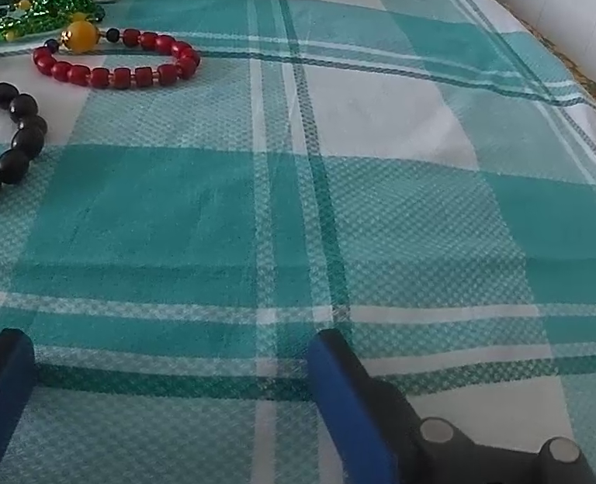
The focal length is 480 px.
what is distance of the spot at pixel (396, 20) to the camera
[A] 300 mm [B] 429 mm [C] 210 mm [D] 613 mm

[A]

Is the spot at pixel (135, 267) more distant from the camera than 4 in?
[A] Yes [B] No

[A]

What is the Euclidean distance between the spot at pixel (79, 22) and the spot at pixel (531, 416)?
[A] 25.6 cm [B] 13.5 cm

[A]

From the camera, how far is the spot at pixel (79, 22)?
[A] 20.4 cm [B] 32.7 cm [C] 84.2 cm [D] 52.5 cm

[A]

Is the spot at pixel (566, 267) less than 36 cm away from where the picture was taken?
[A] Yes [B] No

[A]

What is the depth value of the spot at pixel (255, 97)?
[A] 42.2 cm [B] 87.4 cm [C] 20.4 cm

[C]

